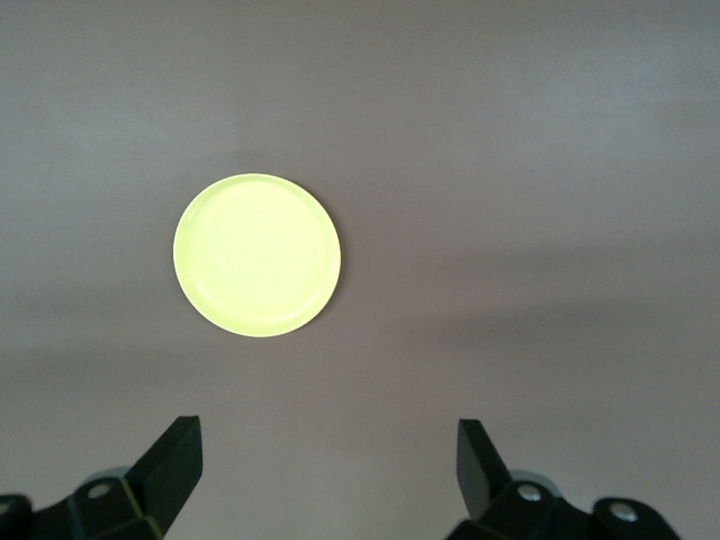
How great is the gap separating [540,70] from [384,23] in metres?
0.177

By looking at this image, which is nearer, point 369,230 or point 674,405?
point 369,230

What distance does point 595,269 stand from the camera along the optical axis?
51.9cm

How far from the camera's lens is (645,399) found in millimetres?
556

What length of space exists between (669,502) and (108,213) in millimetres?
809

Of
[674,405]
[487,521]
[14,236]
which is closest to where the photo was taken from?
[487,521]

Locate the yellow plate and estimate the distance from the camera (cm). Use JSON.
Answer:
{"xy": [258, 255], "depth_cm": 49.9}

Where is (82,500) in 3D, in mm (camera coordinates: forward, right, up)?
(102, -66, -54)

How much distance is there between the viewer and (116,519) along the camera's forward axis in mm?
96

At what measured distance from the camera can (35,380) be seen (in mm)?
527

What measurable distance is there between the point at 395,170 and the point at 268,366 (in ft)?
0.914

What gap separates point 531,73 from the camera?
47.2cm

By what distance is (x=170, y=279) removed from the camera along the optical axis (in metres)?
0.507

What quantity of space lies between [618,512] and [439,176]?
42.9 cm

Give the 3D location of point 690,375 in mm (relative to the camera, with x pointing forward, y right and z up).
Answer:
(551, 419, -132)

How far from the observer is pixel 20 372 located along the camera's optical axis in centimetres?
52.5

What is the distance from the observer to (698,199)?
19.90 inches

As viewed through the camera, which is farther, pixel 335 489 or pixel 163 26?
pixel 335 489
